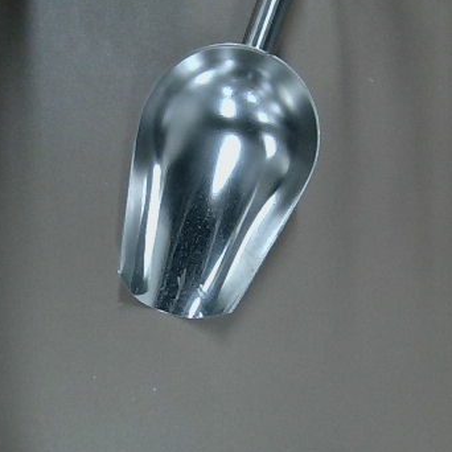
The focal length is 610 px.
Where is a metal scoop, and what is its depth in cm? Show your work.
Pixel: (226, 150)
Endpoints: (138, 135), (311, 170)
Size in the image = sqrt((311 - 138)^2 + (170 - 135)^2) = 177 px
True size ≈ 9.5 cm
Depth = focal length * true size / size in the image = 610 * 9.5 / 177 = 32.7 cm
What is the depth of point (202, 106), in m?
0.326
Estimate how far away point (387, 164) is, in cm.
37.2
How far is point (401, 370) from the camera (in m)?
0.376
